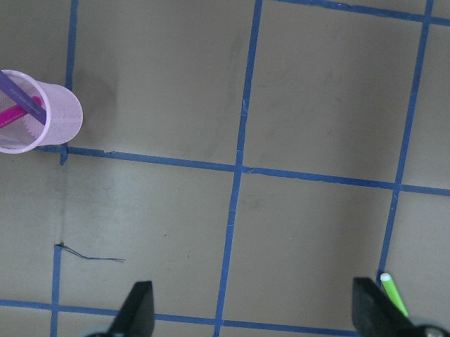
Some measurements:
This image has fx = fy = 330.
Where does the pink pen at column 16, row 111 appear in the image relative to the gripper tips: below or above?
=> Above.
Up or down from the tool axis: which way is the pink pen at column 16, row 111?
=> Up.
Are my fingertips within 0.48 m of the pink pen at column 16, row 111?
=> Yes.
